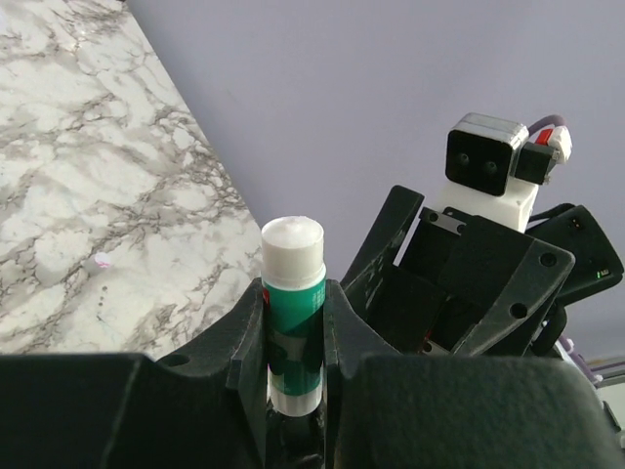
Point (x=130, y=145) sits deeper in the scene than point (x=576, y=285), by 29.1 cm.
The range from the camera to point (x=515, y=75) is 59.5 cm.
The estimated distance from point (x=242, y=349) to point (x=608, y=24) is 70.9 cm.
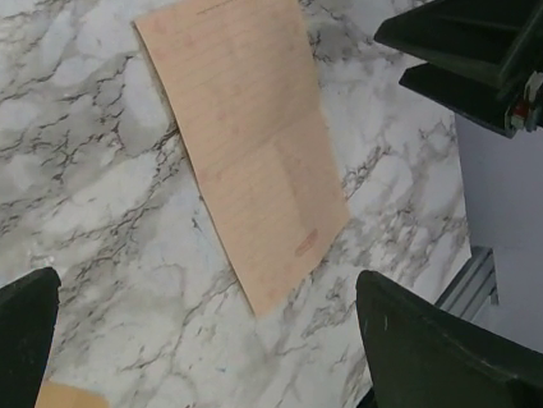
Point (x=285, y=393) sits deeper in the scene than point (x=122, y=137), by 12.2 cm.
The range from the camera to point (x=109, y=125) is 26.1 cm.
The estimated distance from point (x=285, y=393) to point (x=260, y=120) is 21.0 cm.
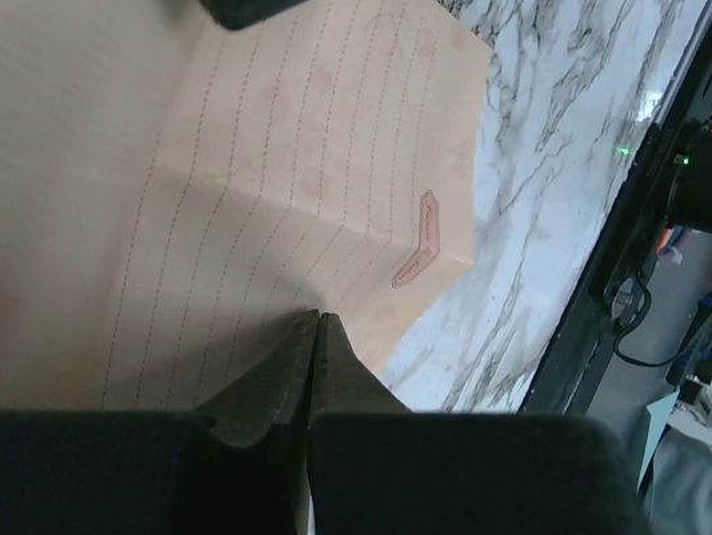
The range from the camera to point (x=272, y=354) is 10.8 cm.
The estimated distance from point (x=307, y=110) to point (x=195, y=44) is 3.3 cm.
